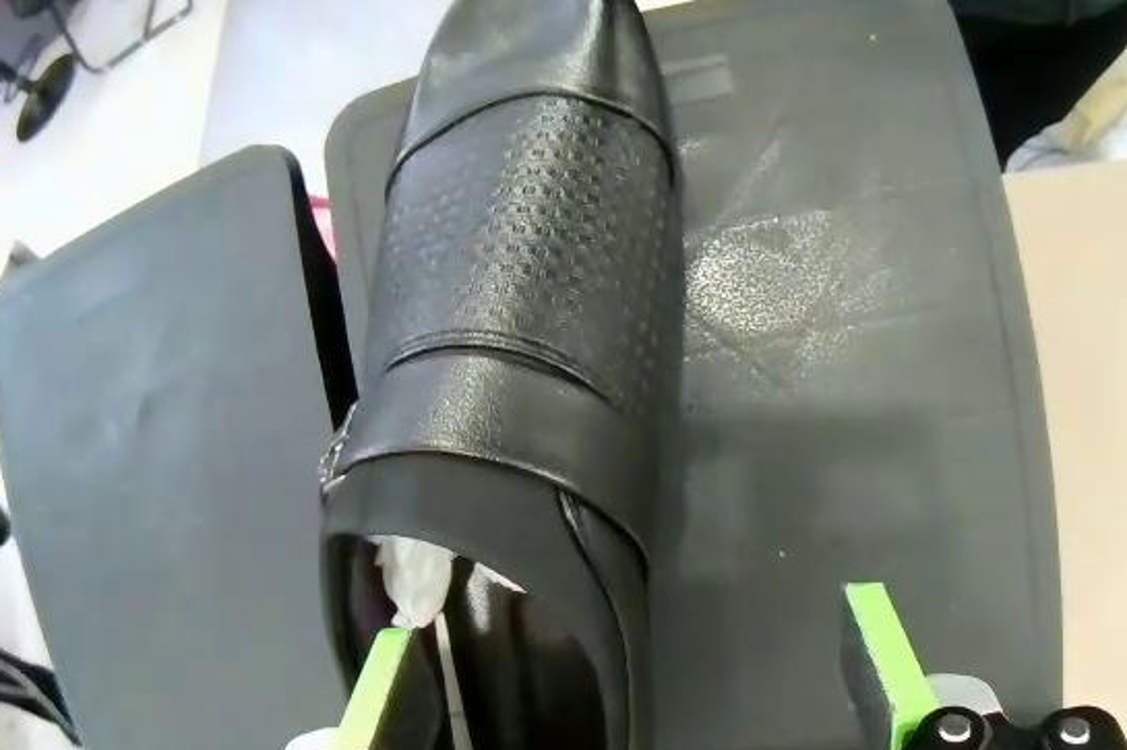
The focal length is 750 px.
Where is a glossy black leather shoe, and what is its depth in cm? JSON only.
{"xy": [499, 443], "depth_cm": 13.7}
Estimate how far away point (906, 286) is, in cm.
20.4
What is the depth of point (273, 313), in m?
0.241
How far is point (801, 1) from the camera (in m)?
0.205
